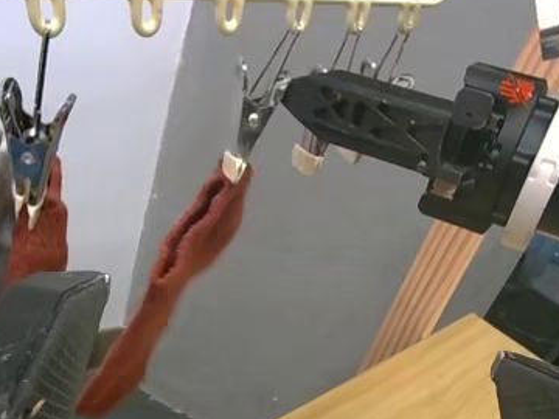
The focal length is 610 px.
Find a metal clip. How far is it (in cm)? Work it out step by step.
Position in the image: (34, 138)
Edge pixels: (1, 120), (59, 138)
Span in the image = √((59 - 1)² + (138 - 120)²) = 61 px
Physical span ≈ 1.7 cm
Depth = focal length × physical span / span in the image = 610 × 1.7 / 61 = 17.0 cm
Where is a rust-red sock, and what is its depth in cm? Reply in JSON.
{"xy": [202, 232], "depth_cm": 24.0}
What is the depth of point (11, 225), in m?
0.193
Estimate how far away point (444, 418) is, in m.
0.465
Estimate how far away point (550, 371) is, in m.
0.089
